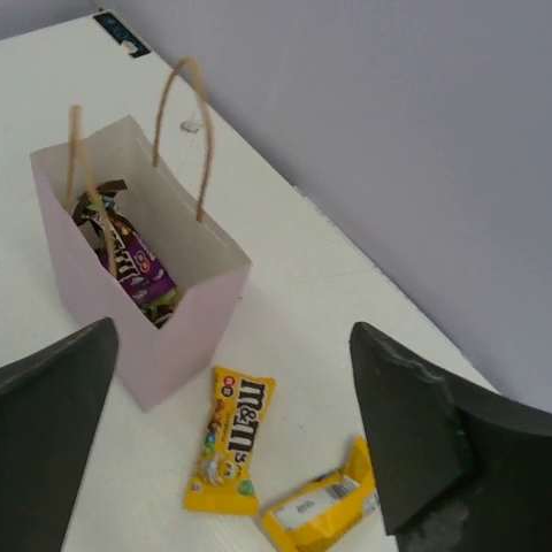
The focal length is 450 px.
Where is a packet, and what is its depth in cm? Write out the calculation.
Location: (220, 489)
Edge pixels: (220, 512), (239, 372)
Size in pixels = sqrt((239 - 220)^2 + (512 - 372)^2) = 141 px
Physical size: about 12.7 cm
Distance from the camera = focal length * physical size / size in pixels = 450 * 12.7 / 141 = 40.5 cm
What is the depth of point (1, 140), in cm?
54.5
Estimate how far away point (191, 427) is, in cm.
43.1
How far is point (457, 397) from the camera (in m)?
0.085
